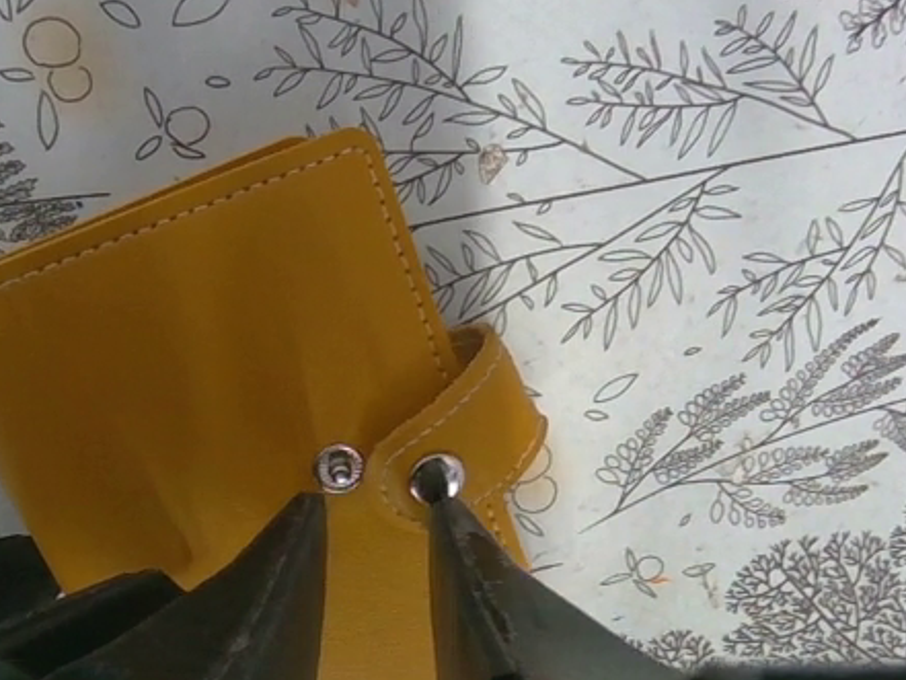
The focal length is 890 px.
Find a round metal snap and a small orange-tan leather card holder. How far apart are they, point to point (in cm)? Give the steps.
Round metal snap: at (337, 469), depth ≈ 14.9 cm
Small orange-tan leather card holder: at (206, 337), depth ≈ 14.0 cm
Difference across the image ≈ 2.9 cm
Depth difference = 14.9 − 14.0 = 0.9 cm
Total distance = √(difference across the image² + depth difference²) = √(2.9² + 0.9²) = 3.0 cm
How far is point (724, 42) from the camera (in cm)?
15.4
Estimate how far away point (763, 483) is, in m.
0.18
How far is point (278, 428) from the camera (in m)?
0.15
